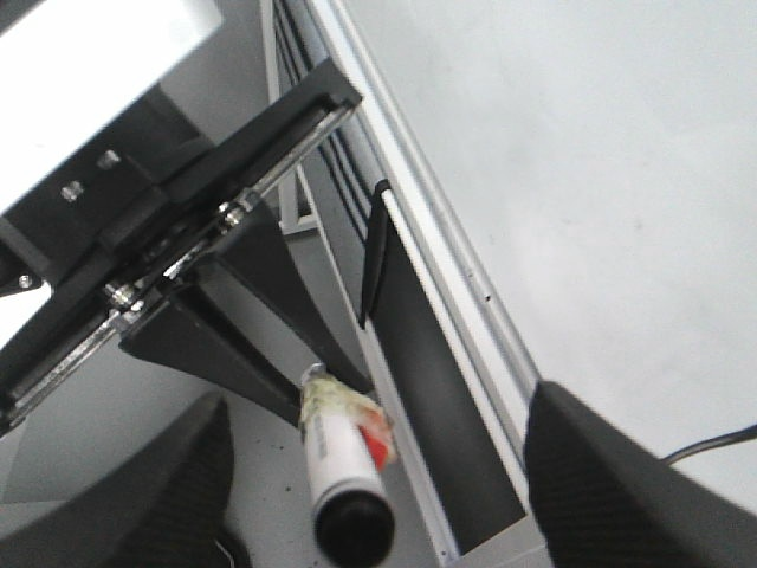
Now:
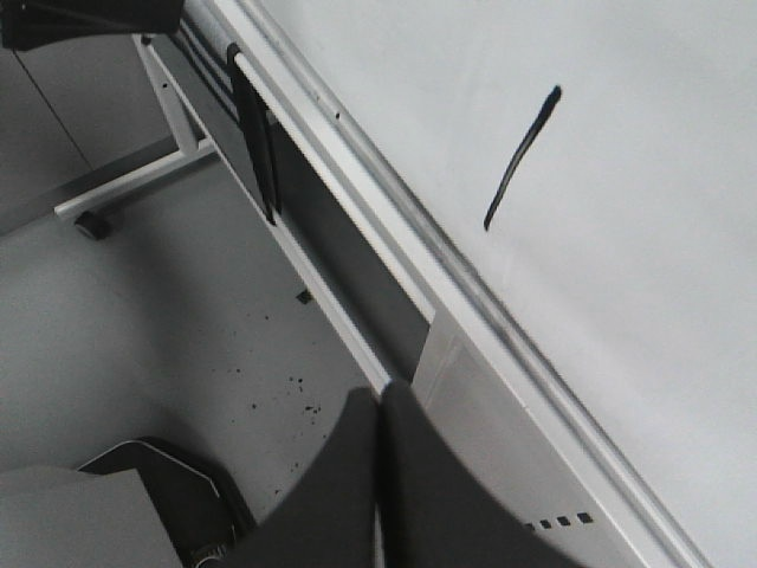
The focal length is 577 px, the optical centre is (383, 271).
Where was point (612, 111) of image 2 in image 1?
out of view
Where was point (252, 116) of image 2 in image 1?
[377, 235]
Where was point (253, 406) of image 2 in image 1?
[287, 489]
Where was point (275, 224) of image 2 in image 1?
[364, 329]
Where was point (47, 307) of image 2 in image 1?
hidden
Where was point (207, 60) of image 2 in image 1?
[350, 178]
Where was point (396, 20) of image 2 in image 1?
[594, 270]
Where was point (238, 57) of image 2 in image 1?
[386, 193]
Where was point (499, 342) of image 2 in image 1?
out of view
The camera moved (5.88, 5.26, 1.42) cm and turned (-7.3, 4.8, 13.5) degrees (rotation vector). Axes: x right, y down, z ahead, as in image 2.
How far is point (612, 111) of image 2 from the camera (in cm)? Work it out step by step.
Same point in image 1: out of view, so can't triangulate
Depth ≈ 16.8 cm
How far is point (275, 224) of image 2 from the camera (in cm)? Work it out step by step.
Same point in image 1: (364, 329)
Lens distortion: small
Without the rotation = (364, 329) rotated by (7.3, -4.8, -13.5) degrees = (321, 265)
Disparity in x = 321 − 275 = 46 px
Pixels from centre = 321 − 383 = -62 px
Depth = (focal length × move right − pixels from centre × move ahead) / disparity = (577 × 5.88 − (-62) × 1.42) / 46 = (3392.76 − (-88.04)) / 46 = 3480.8 / 46 = 75.7 cm
